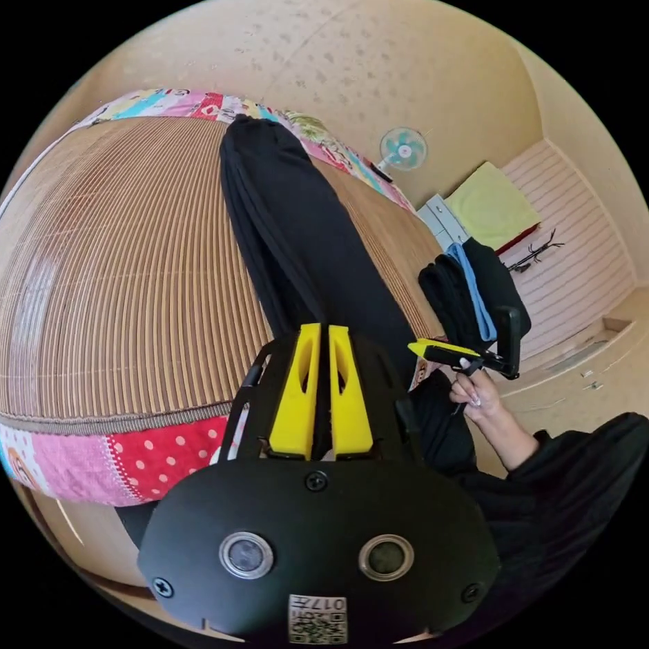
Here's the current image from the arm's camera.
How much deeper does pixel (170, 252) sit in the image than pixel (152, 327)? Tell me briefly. Seen from the camera, pixel (170, 252) lies further off than pixel (152, 327) by about 4 cm.
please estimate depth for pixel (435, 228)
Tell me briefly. From the viewpoint of this photo, pixel (435, 228) is 187 cm away.
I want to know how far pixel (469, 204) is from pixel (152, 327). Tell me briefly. The distance of pixel (469, 204) from pixel (152, 327) is about 269 cm.
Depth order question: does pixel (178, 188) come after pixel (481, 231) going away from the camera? no
